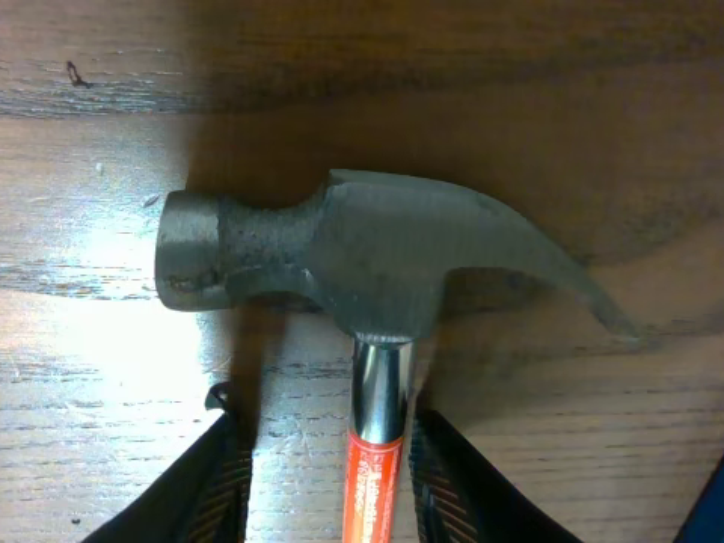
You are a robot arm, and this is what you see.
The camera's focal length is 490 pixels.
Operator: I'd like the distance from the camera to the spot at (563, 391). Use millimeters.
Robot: Approximately 98 mm.
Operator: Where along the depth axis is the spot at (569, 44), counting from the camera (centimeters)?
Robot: The depth is 6.7 cm.
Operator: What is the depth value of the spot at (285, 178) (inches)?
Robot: Roughly 2.8 in.
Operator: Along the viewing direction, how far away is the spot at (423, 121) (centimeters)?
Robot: It's roughly 7.0 cm from the lens.
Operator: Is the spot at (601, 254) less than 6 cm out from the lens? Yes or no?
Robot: no
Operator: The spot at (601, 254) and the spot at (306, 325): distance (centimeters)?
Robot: Straight line: 5.1 cm.
